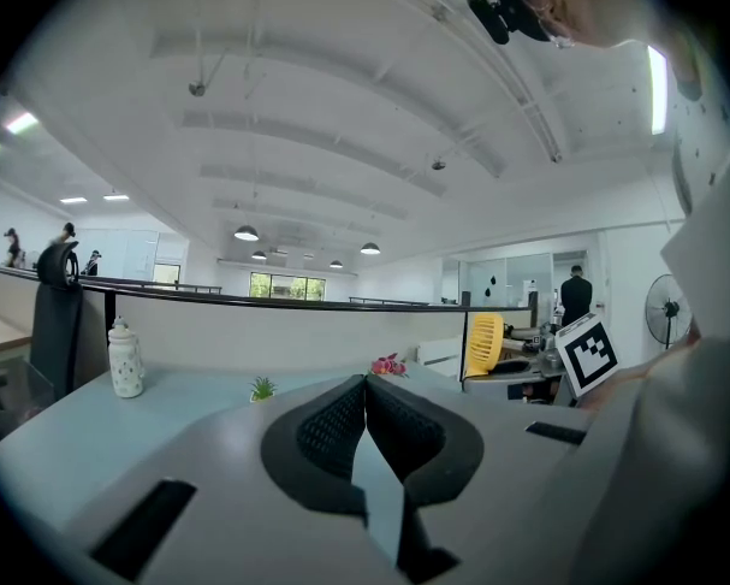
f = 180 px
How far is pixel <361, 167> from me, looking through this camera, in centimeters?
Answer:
324.4 cm
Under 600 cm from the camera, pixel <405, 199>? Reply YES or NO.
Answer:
YES
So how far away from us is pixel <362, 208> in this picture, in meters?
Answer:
4.687 m
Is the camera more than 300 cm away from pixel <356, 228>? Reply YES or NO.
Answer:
YES
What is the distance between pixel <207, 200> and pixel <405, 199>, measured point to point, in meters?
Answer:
5.343 m
